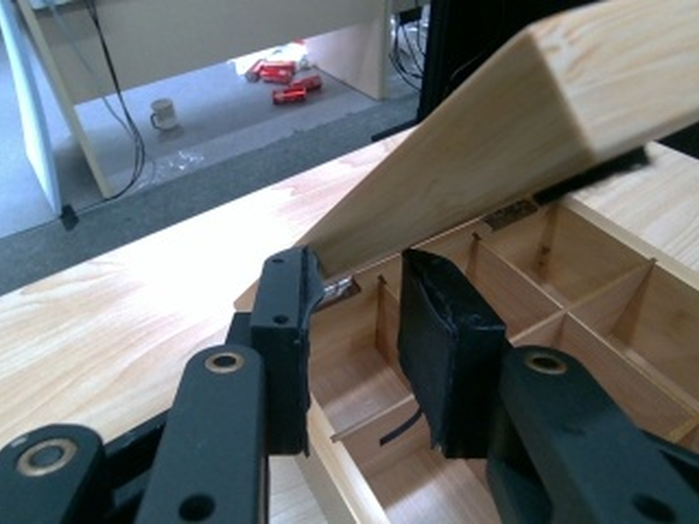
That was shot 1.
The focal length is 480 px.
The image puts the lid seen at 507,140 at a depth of 2.3 in.
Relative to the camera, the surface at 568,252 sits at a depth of 12.8 in.
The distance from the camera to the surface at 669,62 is 2.1 in.
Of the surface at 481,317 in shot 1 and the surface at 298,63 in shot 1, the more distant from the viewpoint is the surface at 298,63 in shot 1.
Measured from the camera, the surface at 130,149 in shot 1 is 68.8 in away.
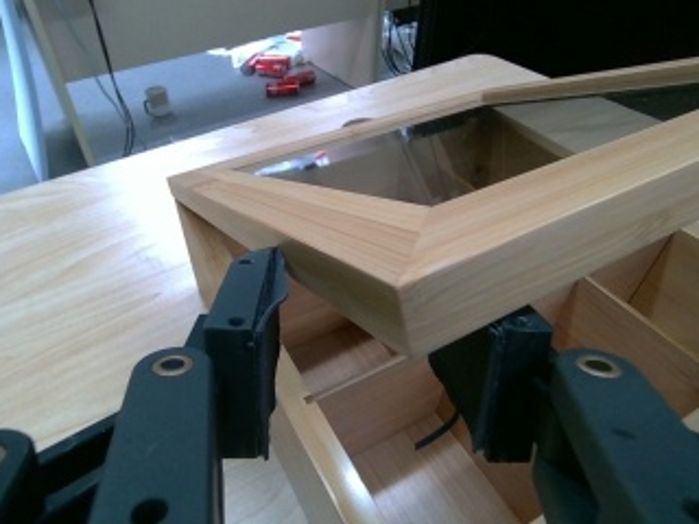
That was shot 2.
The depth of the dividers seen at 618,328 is 8.4 in.
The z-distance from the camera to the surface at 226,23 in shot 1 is 57.7 in.
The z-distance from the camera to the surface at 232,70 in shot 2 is 88.5 in.
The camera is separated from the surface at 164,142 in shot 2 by 67.8 in.
